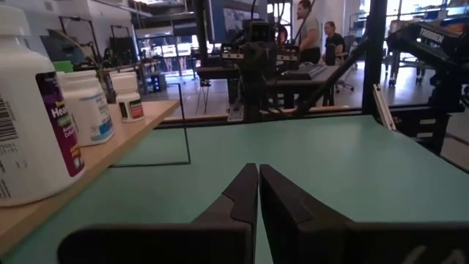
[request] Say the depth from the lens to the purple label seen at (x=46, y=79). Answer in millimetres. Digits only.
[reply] 167
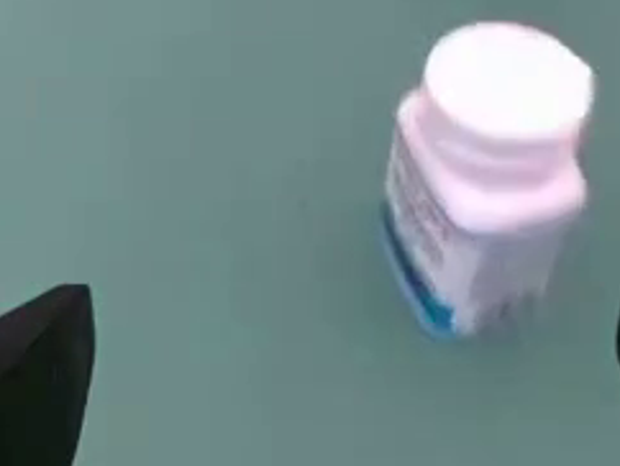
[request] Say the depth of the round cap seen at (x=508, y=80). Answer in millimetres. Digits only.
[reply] 192
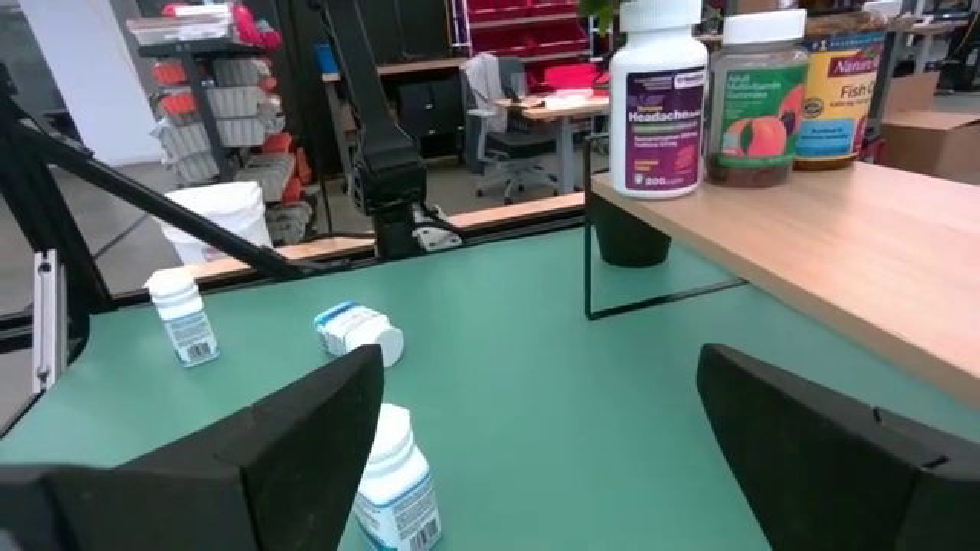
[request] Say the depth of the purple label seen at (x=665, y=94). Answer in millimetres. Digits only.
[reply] 320
